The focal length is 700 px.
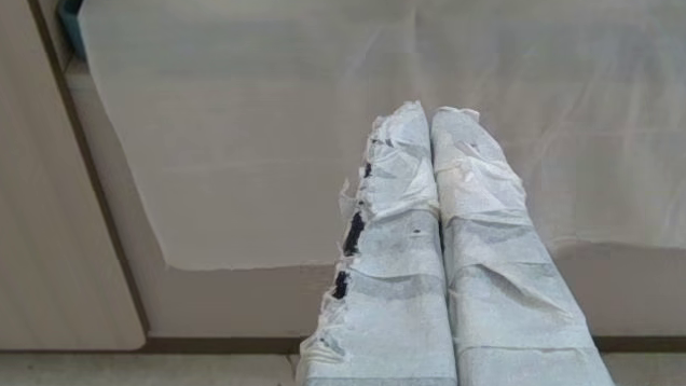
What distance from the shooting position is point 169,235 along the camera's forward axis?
0.65 meters

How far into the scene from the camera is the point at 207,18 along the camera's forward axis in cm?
50.8

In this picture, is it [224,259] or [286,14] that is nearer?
[286,14]

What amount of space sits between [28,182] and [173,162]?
0.12 metres

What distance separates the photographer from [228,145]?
0.57 meters

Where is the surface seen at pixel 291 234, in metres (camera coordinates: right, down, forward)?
(-0.046, 0.038, 0.645)

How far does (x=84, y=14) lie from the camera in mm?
502

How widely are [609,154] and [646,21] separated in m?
0.11

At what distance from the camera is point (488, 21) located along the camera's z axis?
0.51m

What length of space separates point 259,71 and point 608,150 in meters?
0.29

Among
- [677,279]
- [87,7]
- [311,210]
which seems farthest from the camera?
[677,279]

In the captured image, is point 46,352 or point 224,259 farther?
point 46,352

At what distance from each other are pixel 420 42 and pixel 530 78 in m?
0.09

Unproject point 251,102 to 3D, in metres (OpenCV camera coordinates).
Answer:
(-0.070, -0.070, 0.543)

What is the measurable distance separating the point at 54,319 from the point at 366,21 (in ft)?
1.52

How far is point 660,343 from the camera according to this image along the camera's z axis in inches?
32.03

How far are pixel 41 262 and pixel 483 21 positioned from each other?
0.46 m

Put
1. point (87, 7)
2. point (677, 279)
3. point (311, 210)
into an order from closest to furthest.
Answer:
point (87, 7) < point (311, 210) < point (677, 279)

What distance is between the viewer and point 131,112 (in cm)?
55.1

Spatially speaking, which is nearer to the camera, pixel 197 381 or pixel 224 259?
pixel 224 259

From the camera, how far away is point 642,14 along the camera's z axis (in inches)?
20.22

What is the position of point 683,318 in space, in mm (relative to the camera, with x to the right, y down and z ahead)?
(382, 141, 773)

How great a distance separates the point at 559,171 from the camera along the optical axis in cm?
57.6
